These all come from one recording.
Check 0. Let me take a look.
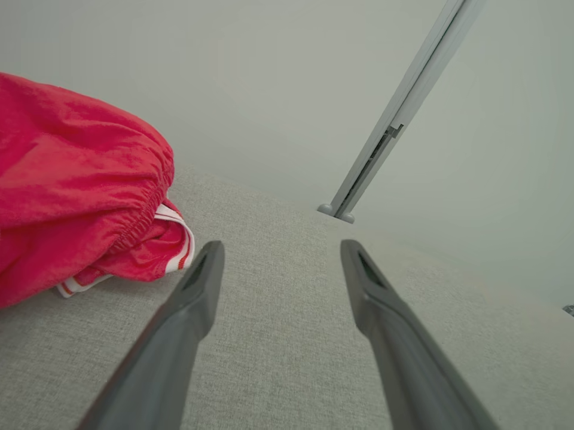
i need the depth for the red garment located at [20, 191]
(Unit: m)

0.151 meters

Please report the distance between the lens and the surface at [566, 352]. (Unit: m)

0.416 meters

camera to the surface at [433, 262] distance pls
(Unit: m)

0.474 meters

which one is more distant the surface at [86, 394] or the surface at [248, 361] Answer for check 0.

The surface at [248, 361]

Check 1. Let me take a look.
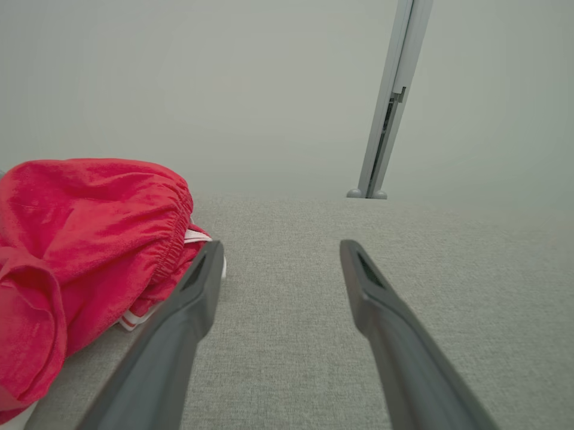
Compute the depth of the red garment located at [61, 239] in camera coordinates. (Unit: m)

0.185 meters

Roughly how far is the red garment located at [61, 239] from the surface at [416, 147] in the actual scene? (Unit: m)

0.766 meters

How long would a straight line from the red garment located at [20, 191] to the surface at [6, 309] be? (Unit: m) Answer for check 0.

0.075 meters

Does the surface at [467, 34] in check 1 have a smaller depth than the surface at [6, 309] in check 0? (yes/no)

No

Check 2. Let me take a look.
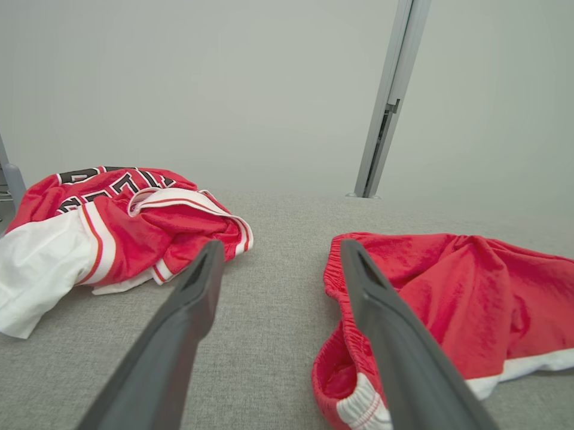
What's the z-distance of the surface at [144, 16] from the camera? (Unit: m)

0.647 meters

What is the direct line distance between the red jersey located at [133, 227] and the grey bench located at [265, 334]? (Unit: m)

0.142 meters

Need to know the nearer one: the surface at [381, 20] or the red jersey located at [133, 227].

The red jersey located at [133, 227]

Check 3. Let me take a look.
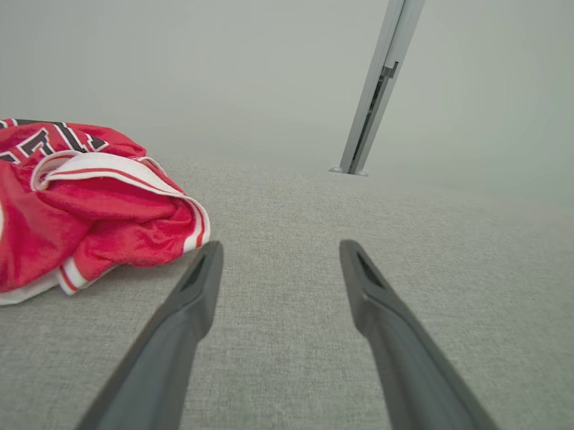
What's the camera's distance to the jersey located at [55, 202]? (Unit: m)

0.162 meters

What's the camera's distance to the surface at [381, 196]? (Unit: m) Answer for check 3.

0.369 meters

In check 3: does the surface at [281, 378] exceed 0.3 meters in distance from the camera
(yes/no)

No

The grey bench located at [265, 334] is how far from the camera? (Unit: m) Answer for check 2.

0.220 meters

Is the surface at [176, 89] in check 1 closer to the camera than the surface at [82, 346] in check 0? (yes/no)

No

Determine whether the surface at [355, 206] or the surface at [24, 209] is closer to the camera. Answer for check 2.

The surface at [24, 209]

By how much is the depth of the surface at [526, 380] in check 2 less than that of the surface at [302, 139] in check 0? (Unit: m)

0.520 meters

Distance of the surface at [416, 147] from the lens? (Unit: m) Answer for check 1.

0.754 meters

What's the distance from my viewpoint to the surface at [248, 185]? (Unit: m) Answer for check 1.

0.793 meters

